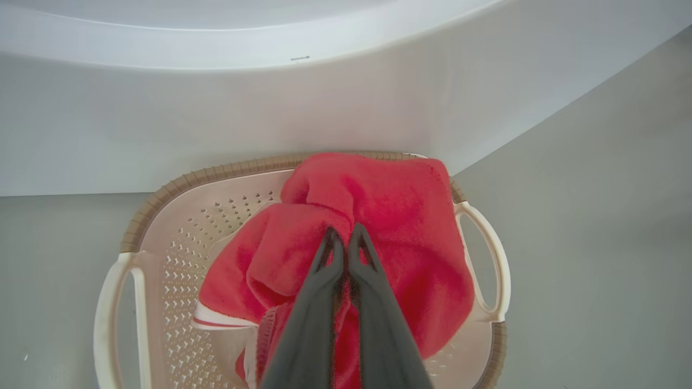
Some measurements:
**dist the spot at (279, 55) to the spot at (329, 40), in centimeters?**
2.7

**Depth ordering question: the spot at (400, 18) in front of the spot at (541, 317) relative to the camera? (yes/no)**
Yes

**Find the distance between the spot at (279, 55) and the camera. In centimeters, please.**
13.6

